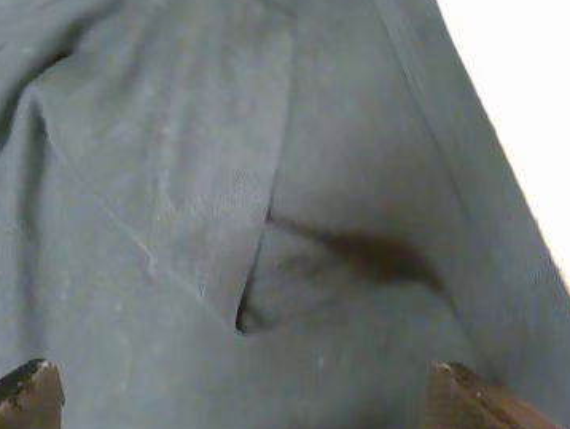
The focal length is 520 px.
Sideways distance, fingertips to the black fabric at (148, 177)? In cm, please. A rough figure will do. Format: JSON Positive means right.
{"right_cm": -4}
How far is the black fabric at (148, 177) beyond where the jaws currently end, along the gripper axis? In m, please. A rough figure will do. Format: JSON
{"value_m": 0.13}
